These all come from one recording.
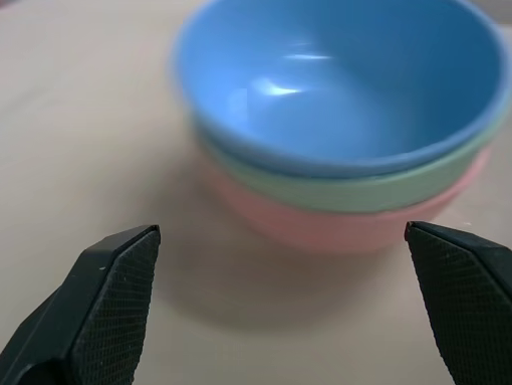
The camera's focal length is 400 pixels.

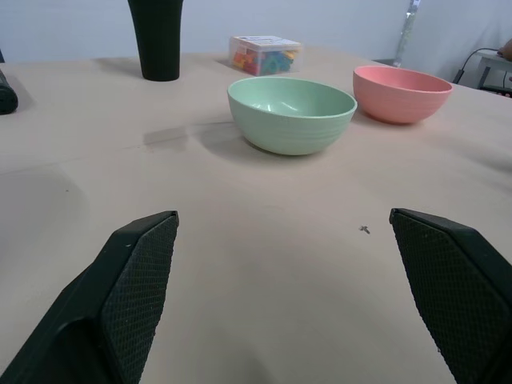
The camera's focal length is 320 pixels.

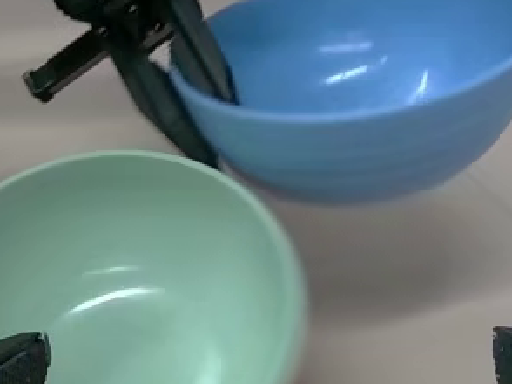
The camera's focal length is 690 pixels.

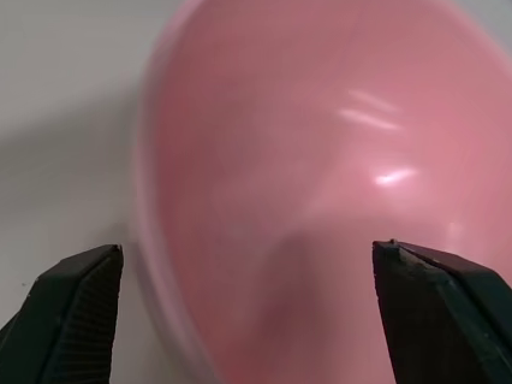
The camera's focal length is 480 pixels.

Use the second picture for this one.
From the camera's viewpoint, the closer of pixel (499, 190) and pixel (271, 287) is pixel (271, 287).
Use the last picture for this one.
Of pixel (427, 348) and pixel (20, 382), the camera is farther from pixel (427, 348).
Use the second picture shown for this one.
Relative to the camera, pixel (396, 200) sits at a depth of 28 cm.
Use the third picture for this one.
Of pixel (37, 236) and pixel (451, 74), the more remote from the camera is pixel (451, 74).
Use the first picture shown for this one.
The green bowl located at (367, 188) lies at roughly 13 cm from the camera.
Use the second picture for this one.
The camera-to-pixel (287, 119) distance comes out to 27 cm.
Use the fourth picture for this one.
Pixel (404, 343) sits 9 cm from the camera.
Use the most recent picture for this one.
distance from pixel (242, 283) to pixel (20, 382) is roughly 8 cm
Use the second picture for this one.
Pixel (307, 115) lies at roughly 38 cm from the camera.
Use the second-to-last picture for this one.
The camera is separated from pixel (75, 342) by 27 cm.
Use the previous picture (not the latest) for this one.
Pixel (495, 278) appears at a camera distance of 36 cm.
